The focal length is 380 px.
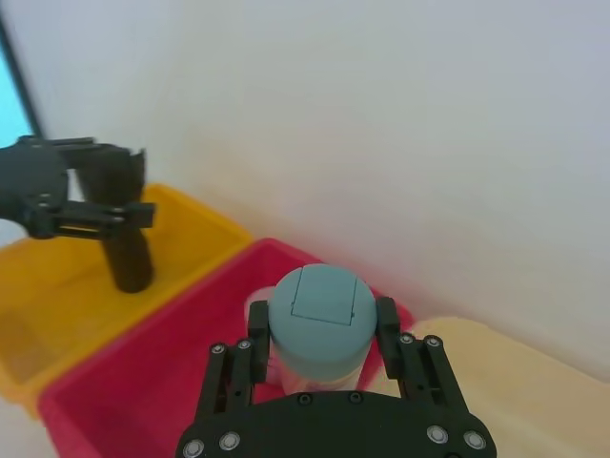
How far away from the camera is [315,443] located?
0.316 feet

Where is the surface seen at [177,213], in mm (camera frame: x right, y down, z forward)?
(-161, -20, 468)

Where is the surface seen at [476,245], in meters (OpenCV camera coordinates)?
(0.145, 0.014, 0.319)

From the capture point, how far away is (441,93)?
0.910ft

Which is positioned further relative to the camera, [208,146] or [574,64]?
[208,146]

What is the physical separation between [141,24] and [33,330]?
36.9 cm

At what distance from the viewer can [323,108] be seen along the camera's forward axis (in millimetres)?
356

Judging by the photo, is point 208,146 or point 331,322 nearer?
point 331,322

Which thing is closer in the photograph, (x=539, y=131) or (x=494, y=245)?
(x=539, y=131)

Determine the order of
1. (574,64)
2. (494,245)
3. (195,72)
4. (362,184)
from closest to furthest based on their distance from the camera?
(574,64), (494,245), (362,184), (195,72)

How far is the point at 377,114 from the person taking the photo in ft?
1.05

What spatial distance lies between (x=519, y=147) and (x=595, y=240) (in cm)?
8.2

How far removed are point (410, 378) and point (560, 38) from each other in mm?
216

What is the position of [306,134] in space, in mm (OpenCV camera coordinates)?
(0, -98, 386)

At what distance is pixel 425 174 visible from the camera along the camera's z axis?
318 millimetres

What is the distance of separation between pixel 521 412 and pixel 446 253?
141 millimetres

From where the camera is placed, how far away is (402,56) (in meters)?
0.28

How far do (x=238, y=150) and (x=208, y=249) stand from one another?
0.13 m

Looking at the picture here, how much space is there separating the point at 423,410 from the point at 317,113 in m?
0.31

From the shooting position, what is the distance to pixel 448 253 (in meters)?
0.34

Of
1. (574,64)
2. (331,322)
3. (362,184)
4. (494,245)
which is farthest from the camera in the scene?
(362,184)

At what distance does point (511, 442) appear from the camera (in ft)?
0.94

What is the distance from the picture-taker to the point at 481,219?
304 millimetres
